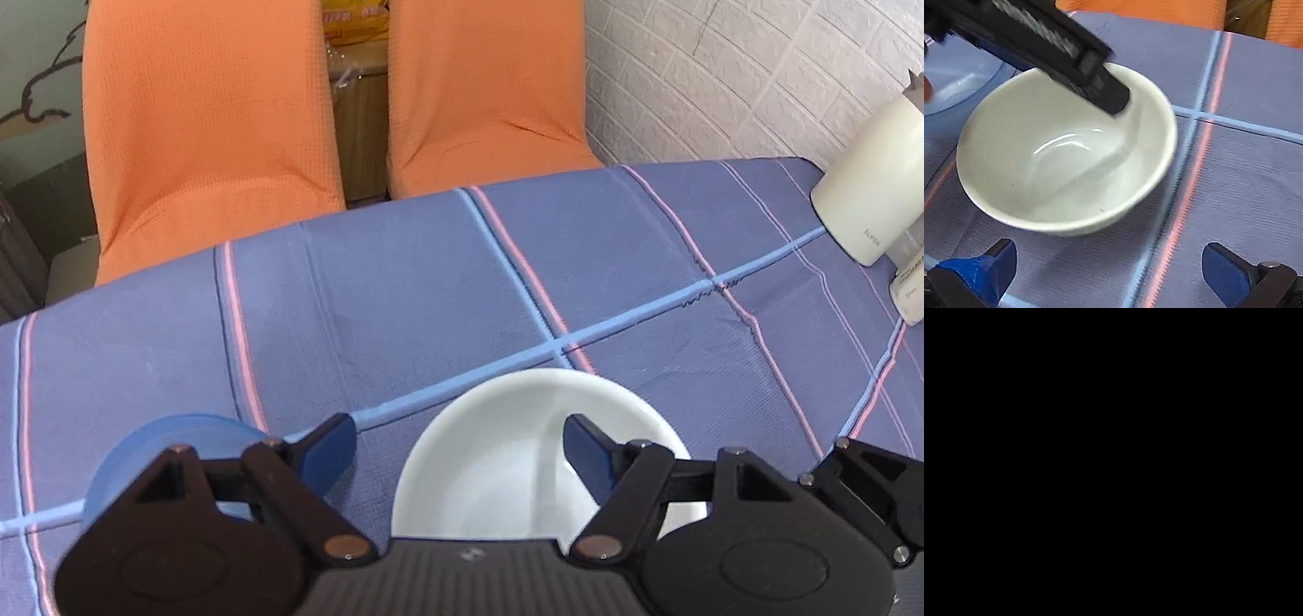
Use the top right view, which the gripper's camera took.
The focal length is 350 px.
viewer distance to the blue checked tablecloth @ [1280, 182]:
20.3 cm.
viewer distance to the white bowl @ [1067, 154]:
22.6 cm.
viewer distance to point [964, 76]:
29.6 cm.
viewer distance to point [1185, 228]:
19.1 cm.
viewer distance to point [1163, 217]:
19.6 cm.
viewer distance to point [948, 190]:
21.7 cm.
